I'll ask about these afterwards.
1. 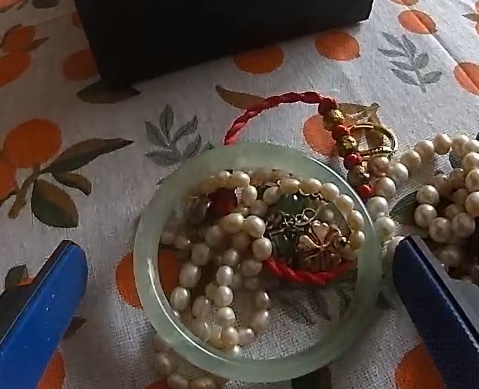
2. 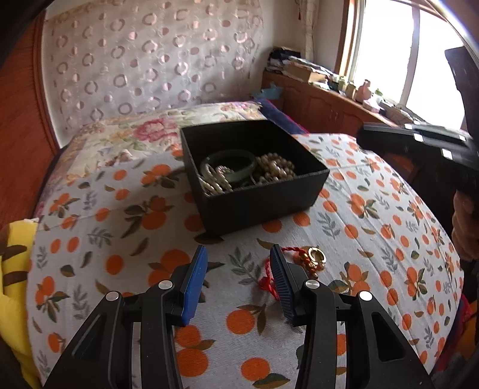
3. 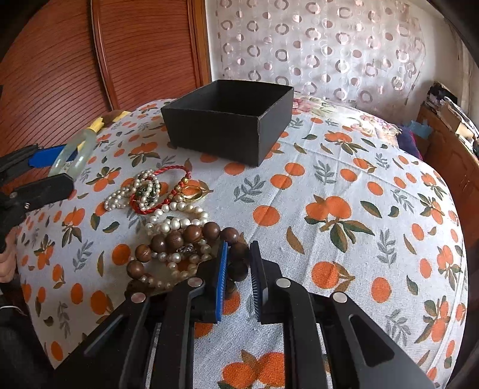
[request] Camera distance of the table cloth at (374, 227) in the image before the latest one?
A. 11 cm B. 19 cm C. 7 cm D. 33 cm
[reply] B.
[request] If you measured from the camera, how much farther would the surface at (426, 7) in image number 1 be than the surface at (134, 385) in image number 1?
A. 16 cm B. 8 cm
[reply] B.
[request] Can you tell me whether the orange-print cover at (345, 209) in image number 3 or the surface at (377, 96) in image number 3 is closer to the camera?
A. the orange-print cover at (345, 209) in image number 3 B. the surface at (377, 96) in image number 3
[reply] A.
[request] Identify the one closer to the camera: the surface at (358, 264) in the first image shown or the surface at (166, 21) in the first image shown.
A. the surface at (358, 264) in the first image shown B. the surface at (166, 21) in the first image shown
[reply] A.
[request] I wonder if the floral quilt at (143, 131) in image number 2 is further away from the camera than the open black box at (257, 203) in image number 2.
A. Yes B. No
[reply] A.
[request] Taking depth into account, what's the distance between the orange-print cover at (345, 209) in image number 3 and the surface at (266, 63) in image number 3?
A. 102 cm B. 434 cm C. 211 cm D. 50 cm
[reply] C.
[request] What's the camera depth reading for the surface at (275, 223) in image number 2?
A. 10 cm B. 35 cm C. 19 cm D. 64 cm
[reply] C.
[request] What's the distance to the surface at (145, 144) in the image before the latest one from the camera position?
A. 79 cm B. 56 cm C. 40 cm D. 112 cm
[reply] A.
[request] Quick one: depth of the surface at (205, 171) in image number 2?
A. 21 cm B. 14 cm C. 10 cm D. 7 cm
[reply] A.
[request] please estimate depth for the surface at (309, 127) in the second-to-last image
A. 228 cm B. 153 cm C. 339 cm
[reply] B.
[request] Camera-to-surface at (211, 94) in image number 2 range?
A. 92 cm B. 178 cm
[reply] B.
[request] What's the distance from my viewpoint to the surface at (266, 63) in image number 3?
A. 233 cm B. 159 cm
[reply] B.
